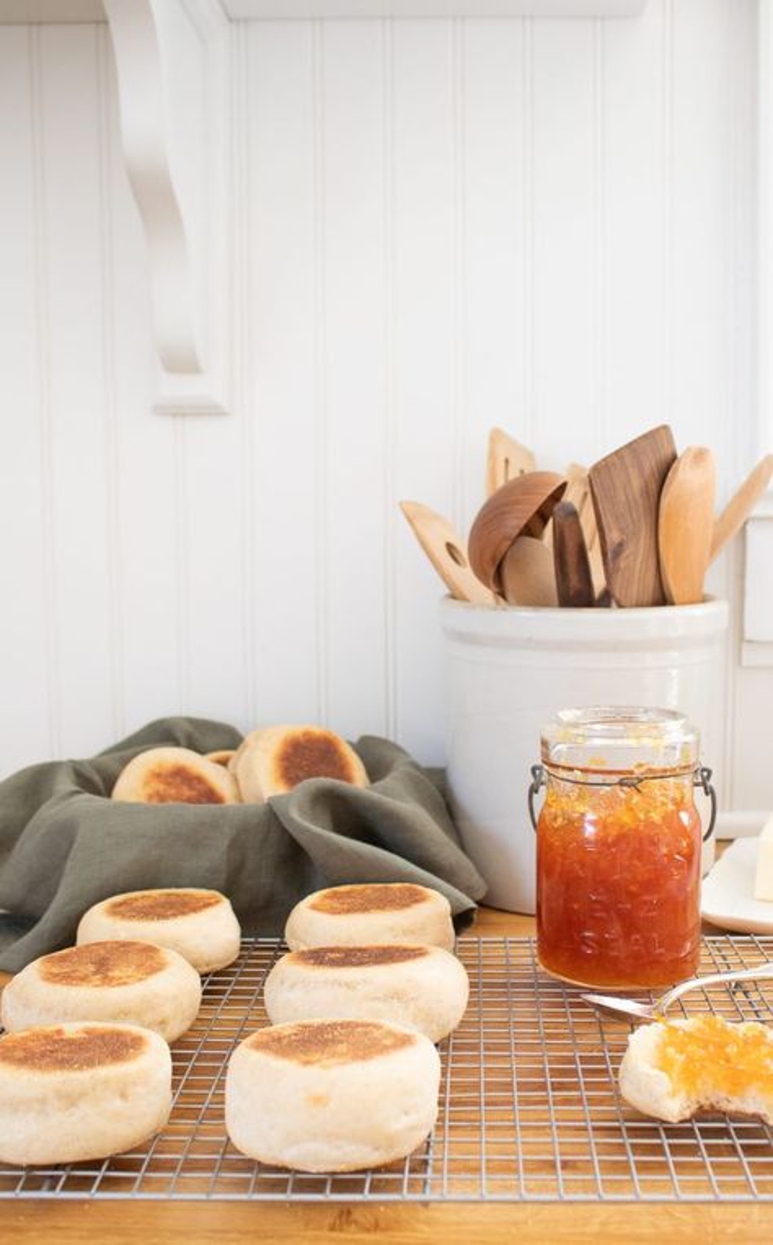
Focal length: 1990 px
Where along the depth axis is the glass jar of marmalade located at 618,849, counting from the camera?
113.9 cm.
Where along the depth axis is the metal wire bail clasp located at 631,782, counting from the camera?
114.2 cm.
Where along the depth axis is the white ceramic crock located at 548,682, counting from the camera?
126.9 cm.
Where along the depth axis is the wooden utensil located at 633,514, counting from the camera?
125.8 cm.
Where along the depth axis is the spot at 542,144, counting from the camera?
144.6 cm.
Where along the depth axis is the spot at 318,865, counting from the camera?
123.7 cm.
